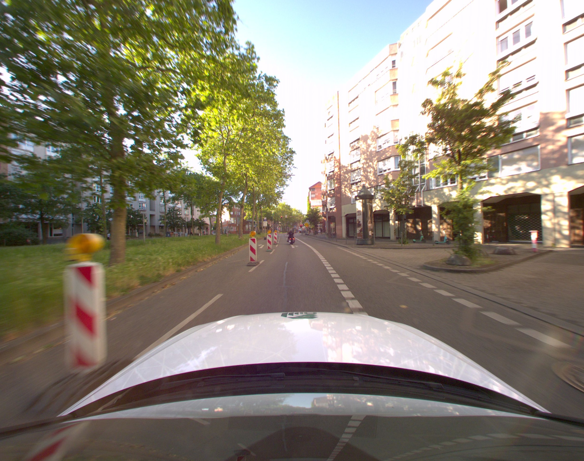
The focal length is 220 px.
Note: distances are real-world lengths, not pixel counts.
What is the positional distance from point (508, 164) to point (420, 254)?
32.2 feet

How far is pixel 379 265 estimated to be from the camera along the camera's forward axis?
30.4ft

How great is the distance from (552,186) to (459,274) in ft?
39.9

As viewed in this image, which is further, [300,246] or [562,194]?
[300,246]

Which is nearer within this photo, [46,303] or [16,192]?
[46,303]

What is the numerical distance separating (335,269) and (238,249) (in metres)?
10.3

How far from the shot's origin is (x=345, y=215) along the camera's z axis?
30.4 meters

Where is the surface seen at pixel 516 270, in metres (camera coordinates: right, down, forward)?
(7.45, 1.38, 7.38)

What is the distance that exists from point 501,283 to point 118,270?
34.3ft

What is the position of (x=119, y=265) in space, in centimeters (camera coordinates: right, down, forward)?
(-533, 107, 659)

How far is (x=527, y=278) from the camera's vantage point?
6284mm

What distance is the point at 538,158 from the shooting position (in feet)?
44.7

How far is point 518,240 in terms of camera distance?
1661 cm

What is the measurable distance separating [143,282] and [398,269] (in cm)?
833

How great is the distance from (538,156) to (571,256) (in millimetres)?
7606

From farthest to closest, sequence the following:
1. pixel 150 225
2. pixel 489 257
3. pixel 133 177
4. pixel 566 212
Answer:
1. pixel 150 225
2. pixel 566 212
3. pixel 489 257
4. pixel 133 177

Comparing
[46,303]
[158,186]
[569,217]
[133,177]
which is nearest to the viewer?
[46,303]

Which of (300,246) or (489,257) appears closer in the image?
(489,257)

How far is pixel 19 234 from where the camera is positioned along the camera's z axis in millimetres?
30464

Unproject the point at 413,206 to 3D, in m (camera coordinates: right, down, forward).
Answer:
(11.35, -2.22, 21.13)

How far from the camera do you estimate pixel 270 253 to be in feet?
48.7

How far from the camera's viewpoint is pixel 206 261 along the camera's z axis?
979 cm

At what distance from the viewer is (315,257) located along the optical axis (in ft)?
39.4
